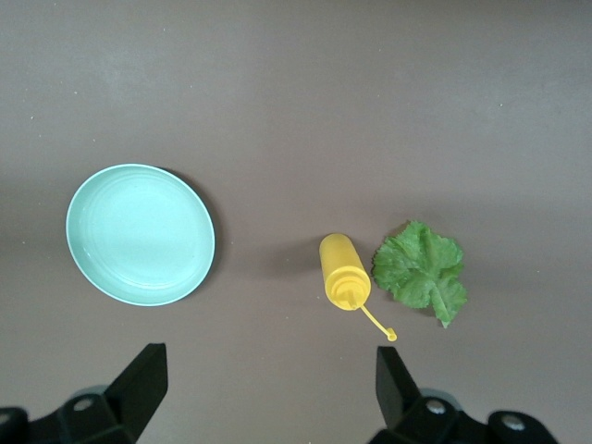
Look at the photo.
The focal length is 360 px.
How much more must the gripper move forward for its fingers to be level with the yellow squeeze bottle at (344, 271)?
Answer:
20.4 cm
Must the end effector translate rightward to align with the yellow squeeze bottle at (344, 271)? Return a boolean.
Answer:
true
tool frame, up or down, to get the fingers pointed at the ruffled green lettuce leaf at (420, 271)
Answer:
down
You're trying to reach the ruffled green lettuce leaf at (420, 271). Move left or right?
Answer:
right
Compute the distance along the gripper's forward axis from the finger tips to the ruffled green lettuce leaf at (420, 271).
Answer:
33.3 cm
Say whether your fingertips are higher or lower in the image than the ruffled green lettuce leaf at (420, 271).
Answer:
lower
